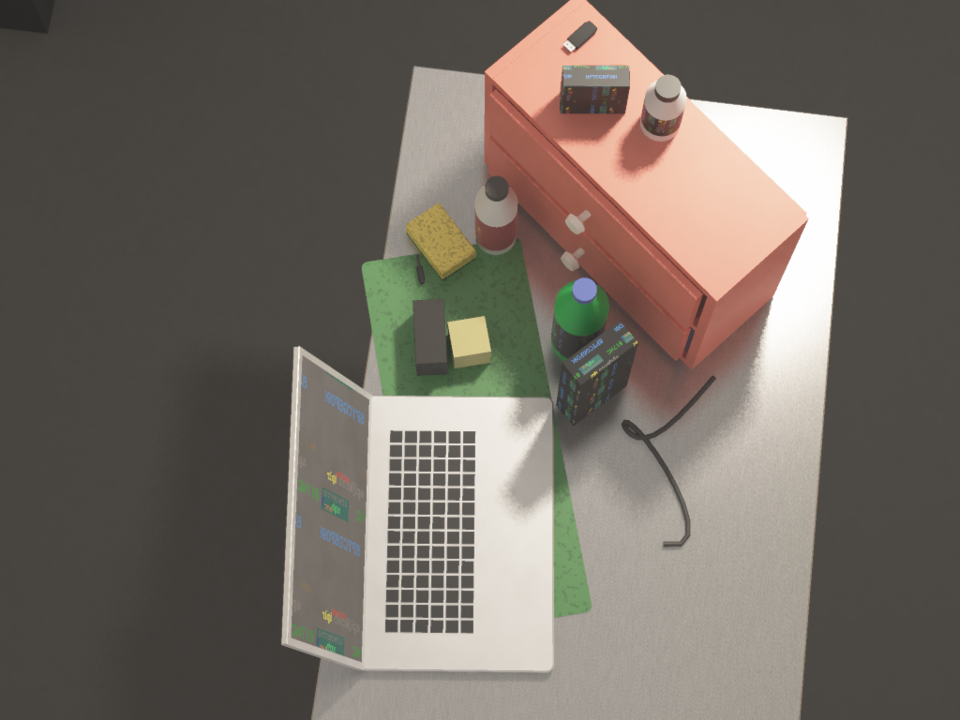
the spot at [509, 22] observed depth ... 3.57 m.
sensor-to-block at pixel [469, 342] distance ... 2.43 m.
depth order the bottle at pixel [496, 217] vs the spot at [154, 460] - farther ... The spot at [154, 460].
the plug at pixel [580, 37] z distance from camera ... 2.30 m.
